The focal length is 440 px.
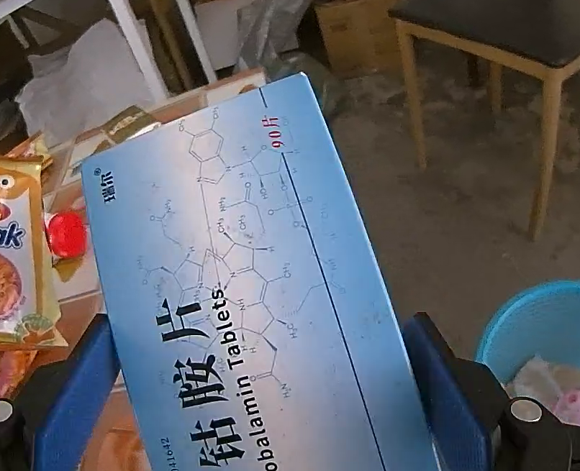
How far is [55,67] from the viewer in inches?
54.92

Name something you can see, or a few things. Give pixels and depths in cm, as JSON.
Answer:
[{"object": "blue trash basket", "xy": [571, 349], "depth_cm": 54.0}, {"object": "large blue tablet box", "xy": [262, 327], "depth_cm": 10.0}]

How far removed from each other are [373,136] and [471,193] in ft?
1.143

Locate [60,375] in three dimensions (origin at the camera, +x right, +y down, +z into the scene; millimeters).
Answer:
(-48, 30, 82)

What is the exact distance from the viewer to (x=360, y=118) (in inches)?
50.19

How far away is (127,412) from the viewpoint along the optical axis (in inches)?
10.37

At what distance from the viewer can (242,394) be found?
9.7 centimetres

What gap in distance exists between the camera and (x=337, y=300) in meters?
0.099

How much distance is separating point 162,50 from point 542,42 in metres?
1.352

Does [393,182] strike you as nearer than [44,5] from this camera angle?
Yes

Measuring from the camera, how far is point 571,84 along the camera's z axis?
1141 mm

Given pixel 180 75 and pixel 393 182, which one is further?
pixel 180 75

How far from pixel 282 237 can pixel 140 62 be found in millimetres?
977

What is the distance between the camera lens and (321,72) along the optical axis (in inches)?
50.27

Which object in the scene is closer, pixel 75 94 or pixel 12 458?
pixel 12 458

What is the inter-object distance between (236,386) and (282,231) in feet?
0.124

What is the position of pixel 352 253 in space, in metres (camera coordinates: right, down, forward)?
(0.014, 0.004, 0.101)

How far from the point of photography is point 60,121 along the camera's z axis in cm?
140.9
